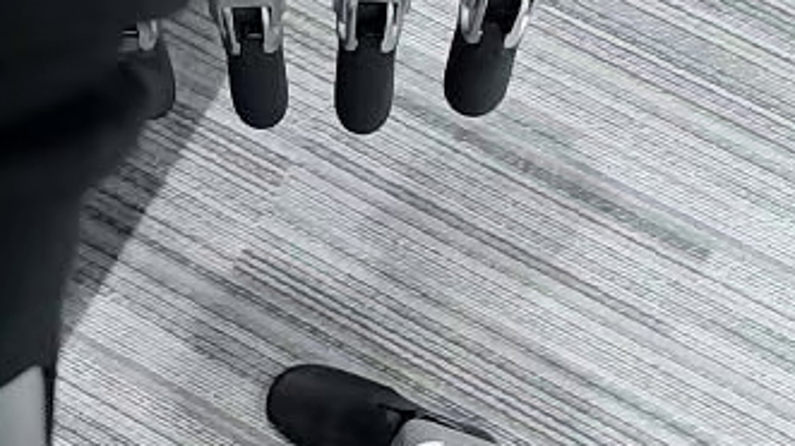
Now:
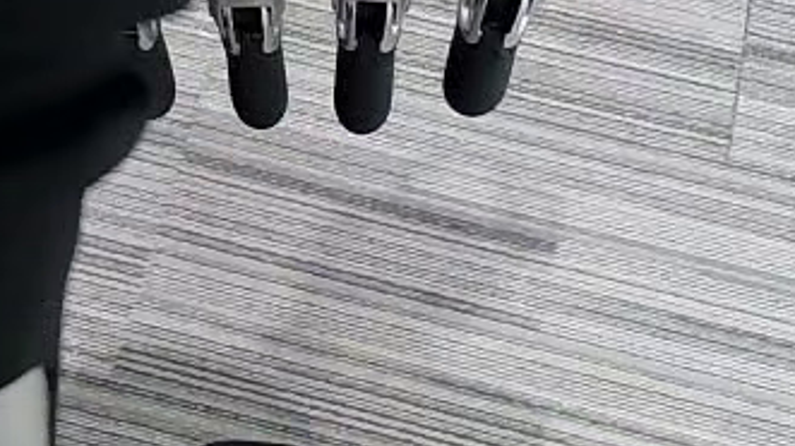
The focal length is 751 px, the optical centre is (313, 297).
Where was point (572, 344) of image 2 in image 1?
[700, 359]
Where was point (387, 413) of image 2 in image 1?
[489, 380]
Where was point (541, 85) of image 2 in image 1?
[736, 81]
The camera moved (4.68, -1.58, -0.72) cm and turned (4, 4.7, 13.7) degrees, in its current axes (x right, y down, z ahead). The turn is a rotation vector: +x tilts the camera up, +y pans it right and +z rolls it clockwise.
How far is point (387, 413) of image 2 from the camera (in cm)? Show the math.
Match in image 1: (489, 380)
Lens distortion: small
Without the rotation = (489, 380) rotated by (-4, -4.7, -13.7) degrees = (447, 395)
Disparity in x = 447 - 387 = 60 px
Pixels from centre = 447 - 313 = 134 px
Depth = (focal length · move right - pixels from centre · move ahead) / disparity = (751 · 4.68 - 134 · (-0.72)) / 60 = (3514.68 - (-96.48)) / 60 = 3611.16 / 60 = 60.2 cm
